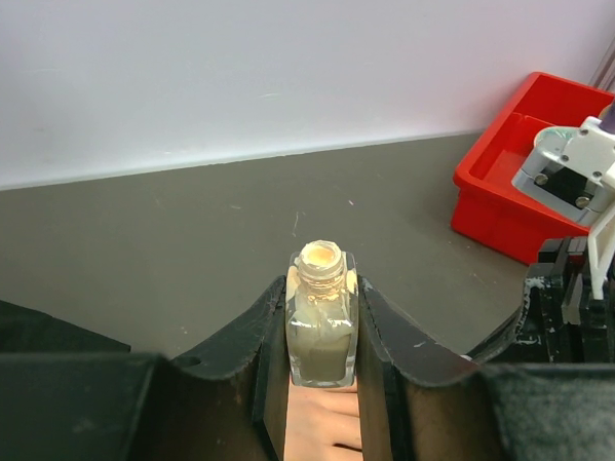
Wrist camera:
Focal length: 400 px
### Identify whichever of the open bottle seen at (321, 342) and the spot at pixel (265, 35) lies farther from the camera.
spot at pixel (265, 35)

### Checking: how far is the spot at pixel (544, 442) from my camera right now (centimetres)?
2.9

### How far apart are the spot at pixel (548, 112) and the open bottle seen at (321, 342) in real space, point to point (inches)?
30.7

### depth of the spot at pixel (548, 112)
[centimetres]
69.5

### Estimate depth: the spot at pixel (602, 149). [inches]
6.3

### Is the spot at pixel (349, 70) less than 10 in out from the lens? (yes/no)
No.

